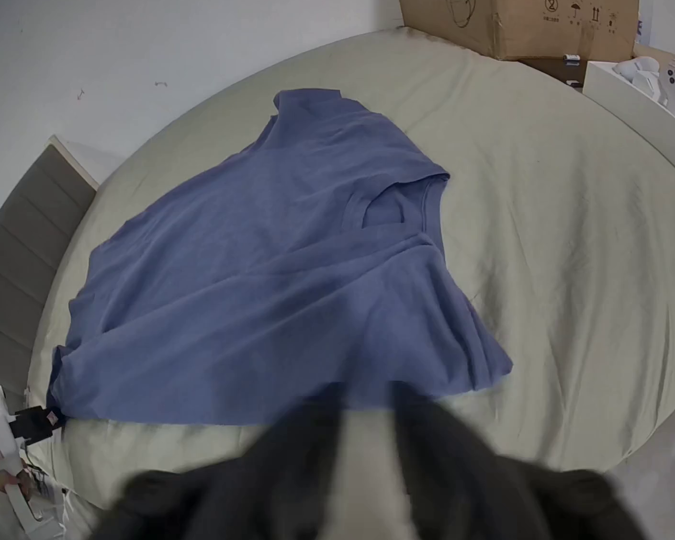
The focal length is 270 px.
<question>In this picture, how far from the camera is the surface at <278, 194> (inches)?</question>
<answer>It's 11.5 inches away.</answer>
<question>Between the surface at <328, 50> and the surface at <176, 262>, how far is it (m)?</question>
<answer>Somewhere around 0.806 meters.</answer>
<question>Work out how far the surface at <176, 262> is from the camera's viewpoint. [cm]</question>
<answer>Maybe 30.0 centimeters.</answer>
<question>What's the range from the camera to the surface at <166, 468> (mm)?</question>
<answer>That's 171 millimeters.</answer>
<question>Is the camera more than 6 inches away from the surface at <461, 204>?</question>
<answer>yes</answer>
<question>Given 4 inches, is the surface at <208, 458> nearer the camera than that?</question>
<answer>no</answer>
